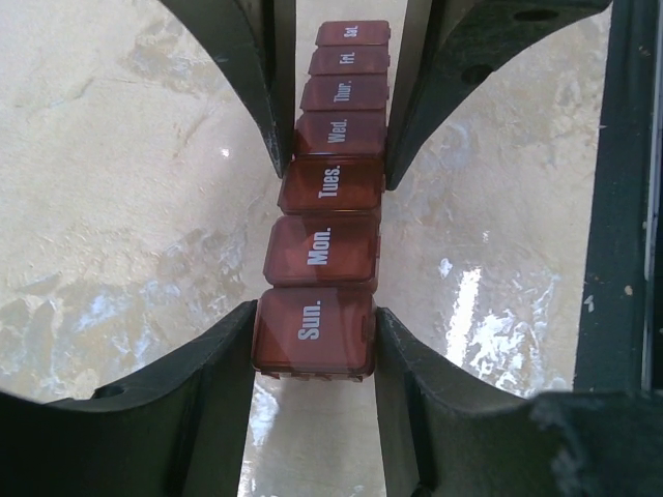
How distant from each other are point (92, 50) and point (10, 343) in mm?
187

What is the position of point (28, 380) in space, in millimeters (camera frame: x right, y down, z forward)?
(-154, 64, 198)

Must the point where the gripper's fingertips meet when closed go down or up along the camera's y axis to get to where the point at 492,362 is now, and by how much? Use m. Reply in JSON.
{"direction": "down", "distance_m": 0.030}

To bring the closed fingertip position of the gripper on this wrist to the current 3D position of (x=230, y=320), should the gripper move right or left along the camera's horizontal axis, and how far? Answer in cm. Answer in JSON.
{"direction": "left", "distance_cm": 2.5}

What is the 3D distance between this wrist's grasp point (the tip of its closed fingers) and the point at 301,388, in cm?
6.3

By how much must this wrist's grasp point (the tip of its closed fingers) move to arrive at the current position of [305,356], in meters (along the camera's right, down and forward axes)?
(-0.002, 0.008, -0.024)

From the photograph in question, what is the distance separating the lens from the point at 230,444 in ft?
0.343

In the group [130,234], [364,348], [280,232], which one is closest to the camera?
[364,348]

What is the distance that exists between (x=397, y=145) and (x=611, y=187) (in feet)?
0.519

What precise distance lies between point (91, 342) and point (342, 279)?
0.149 meters

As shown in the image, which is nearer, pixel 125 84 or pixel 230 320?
pixel 230 320

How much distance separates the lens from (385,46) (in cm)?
20.2

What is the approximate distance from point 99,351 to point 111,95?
157 mm

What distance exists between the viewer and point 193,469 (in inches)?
3.01

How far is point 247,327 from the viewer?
0.410 ft

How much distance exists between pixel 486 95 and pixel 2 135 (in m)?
0.294

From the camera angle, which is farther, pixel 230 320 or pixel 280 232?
pixel 280 232

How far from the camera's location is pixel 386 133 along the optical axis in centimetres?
16.7

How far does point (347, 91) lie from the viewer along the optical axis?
18.1cm

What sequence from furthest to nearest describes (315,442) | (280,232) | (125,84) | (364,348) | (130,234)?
(125,84)
(130,234)
(315,442)
(280,232)
(364,348)

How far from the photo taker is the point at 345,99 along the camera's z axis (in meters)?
0.178

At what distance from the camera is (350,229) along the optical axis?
0.143m

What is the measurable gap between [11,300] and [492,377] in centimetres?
25.0

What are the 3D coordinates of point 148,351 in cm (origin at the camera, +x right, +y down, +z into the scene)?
(-9.5, 5.0, 20.1)

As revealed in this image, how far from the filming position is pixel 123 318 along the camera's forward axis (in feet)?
0.678

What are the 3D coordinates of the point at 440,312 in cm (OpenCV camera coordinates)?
(5.2, 3.1, 20.5)

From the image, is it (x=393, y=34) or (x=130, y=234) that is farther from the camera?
(x=393, y=34)
